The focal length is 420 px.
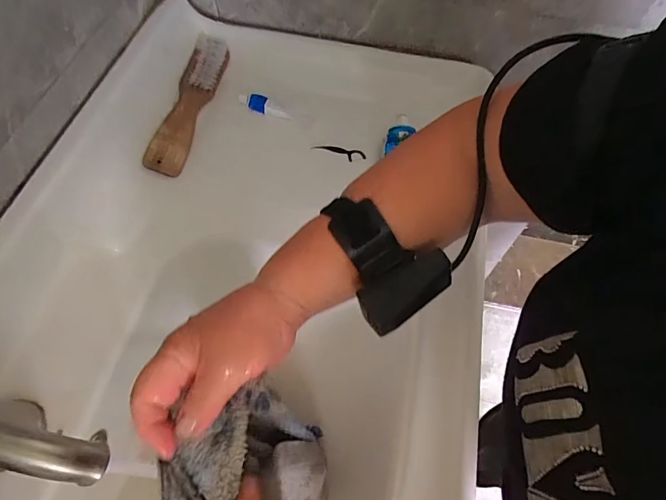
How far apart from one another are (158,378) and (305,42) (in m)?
0.48

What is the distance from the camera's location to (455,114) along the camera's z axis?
32.2cm

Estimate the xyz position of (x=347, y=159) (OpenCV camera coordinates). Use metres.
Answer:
(0.020, -0.118, 0.547)

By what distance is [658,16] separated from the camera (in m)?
0.49

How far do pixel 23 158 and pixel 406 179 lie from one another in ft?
1.18

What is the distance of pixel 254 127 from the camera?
0.57 m

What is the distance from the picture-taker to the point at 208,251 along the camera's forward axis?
0.49m

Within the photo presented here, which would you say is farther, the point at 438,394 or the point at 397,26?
the point at 397,26

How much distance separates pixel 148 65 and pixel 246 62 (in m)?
0.12

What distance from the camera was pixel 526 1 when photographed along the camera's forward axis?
20.20 inches

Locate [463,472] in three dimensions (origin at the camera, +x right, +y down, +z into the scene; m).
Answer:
(0.116, 0.197, 0.369)

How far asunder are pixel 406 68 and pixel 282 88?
17.1cm

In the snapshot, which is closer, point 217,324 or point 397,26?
point 217,324

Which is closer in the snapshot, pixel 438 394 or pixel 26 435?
pixel 26 435

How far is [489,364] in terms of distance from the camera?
1.13m

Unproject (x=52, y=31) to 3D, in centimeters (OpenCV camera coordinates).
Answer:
(-26.6, -20.8, 41.0)

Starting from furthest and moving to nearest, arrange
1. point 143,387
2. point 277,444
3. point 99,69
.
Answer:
point 99,69 > point 277,444 > point 143,387

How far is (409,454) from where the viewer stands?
0.38 m

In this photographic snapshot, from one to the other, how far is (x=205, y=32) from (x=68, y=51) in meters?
0.18

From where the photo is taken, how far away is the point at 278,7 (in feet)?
1.78

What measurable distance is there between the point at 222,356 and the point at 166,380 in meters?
0.04

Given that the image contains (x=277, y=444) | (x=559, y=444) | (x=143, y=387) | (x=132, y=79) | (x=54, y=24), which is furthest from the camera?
(x=132, y=79)

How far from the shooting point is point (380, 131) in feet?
1.78
